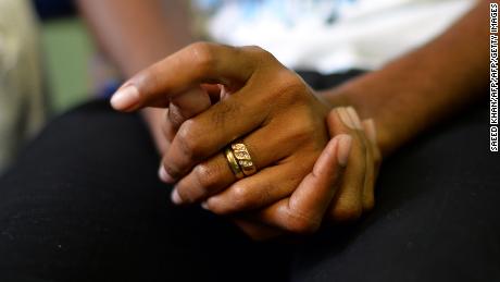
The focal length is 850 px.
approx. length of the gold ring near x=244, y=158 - 1.9 centimeters
